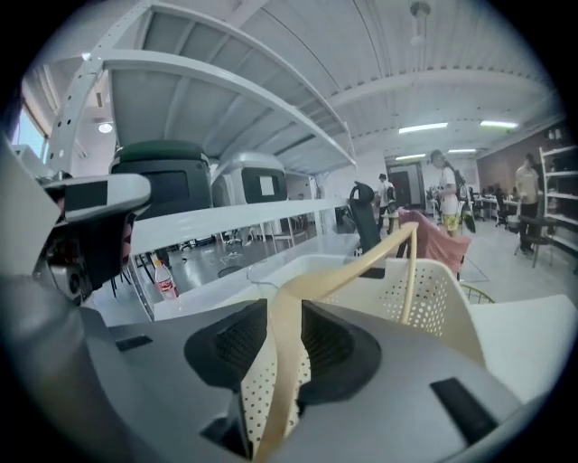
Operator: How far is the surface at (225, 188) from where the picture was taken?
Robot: It's 46.2 centimetres away.
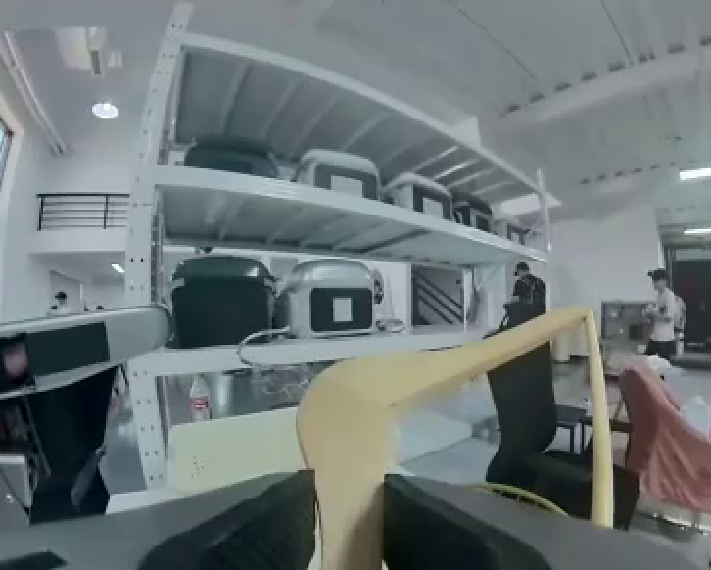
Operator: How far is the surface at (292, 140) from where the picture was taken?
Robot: It's 122.4 centimetres away.
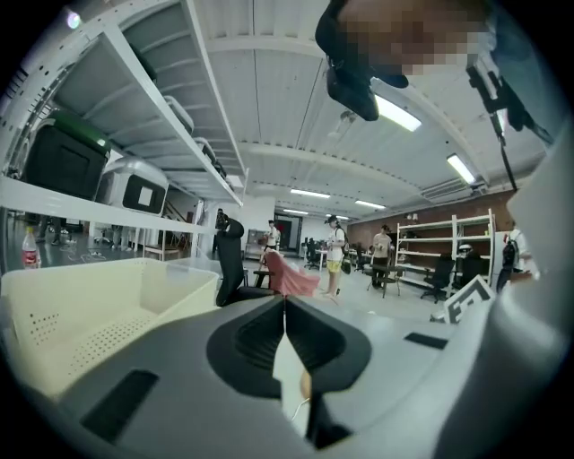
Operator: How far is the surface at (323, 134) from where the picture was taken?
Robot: It's 201.1 centimetres away.
